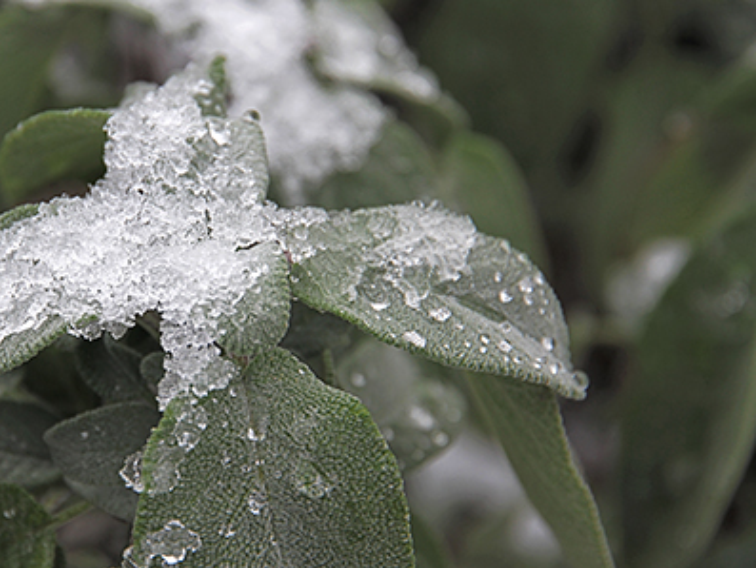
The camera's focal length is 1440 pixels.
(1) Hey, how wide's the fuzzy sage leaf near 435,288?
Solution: 2cm or so.
